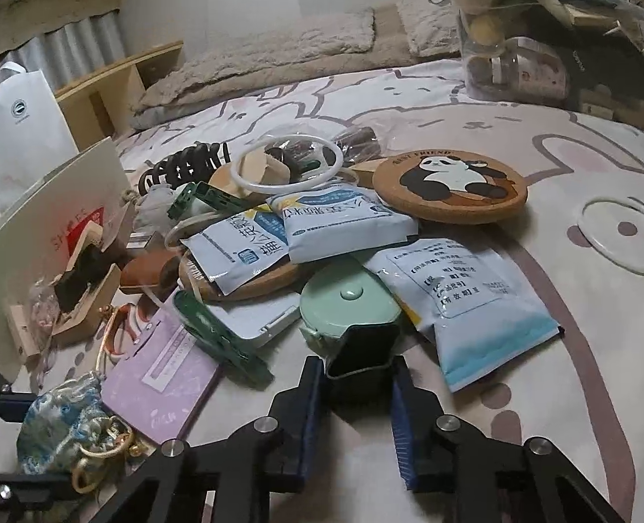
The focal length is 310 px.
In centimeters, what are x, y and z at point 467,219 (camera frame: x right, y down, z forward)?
(7.0, -2.2, 13.8)

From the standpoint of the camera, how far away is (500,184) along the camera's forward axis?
0.155 metres

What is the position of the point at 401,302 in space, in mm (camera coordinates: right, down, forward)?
(32, 17, 123)

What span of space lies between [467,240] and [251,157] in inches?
6.23

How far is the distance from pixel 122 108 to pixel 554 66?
4.453 ft

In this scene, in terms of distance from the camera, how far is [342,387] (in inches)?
3.98

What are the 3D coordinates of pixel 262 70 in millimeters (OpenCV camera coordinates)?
(-180, -541, 746)

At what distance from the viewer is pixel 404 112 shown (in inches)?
14.20

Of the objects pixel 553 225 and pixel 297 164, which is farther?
pixel 297 164

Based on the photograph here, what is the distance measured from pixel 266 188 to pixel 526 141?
0.828ft

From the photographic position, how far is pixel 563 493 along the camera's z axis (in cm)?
3.9

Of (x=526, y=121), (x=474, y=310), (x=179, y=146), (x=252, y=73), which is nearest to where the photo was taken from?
(x=474, y=310)

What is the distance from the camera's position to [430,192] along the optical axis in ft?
0.510

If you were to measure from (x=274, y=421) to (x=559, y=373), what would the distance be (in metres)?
0.105

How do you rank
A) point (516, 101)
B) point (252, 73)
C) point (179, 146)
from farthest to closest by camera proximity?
point (252, 73) > point (179, 146) > point (516, 101)

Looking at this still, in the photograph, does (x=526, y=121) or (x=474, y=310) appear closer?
(x=474, y=310)

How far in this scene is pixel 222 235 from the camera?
17.6 centimetres

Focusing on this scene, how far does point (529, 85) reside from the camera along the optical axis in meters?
0.314

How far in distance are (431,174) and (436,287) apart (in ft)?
0.297

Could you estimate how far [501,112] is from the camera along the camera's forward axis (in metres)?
0.313

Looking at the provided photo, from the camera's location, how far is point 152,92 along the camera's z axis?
0.869 m

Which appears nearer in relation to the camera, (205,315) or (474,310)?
(474,310)

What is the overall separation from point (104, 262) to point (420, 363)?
0.263 metres
